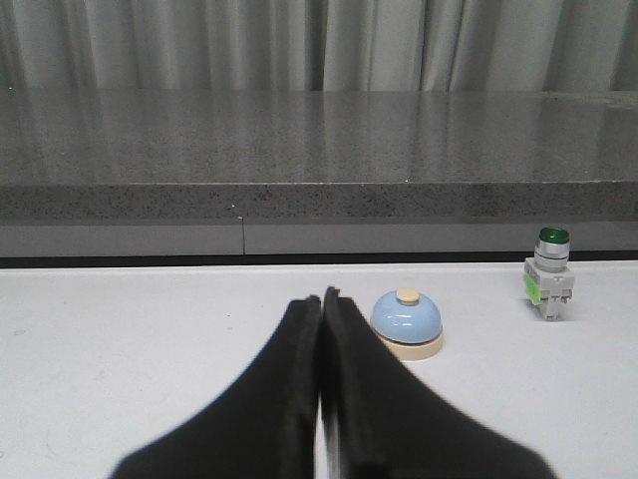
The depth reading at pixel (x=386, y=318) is 16.0 inches.
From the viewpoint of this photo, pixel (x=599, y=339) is 16.7 inches away.
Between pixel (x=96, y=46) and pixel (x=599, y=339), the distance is 41.9 inches.
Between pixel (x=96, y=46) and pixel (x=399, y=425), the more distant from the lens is pixel (x=96, y=46).
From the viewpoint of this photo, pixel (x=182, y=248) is 21.4 inches away.
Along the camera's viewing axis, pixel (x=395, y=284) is 20.1 inches out.
